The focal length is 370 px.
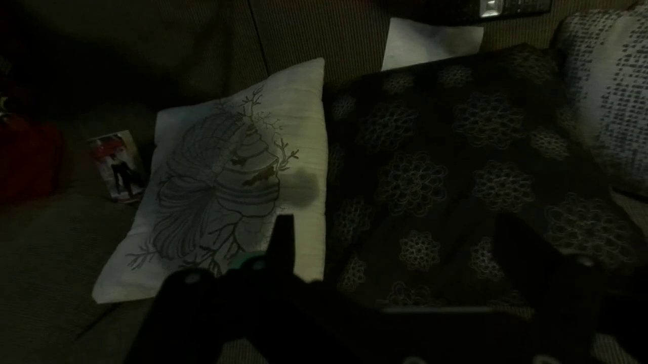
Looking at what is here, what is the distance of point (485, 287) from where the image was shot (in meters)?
0.465

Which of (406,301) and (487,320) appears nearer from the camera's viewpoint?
(487,320)

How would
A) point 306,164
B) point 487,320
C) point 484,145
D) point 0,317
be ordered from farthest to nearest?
point 0,317
point 306,164
point 484,145
point 487,320

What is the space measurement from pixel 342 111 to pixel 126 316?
0.521m

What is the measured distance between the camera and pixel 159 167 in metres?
0.734

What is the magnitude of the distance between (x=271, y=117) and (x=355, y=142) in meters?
0.162

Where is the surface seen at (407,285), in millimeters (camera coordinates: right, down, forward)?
(107, 134, 494)

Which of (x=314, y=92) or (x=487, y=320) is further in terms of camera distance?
(x=314, y=92)

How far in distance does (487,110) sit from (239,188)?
1.316 feet

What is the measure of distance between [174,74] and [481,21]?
0.604 m

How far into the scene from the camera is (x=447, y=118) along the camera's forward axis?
559 millimetres

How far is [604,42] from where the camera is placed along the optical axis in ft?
1.815

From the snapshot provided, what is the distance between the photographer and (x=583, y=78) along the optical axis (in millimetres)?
573

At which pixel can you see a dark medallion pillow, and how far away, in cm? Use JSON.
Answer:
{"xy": [456, 156], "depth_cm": 52.0}

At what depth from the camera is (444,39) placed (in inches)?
25.78

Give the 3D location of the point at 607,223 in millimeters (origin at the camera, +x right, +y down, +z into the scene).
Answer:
(323, 45, 428)

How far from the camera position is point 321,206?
0.579 meters

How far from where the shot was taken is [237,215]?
1.930 ft
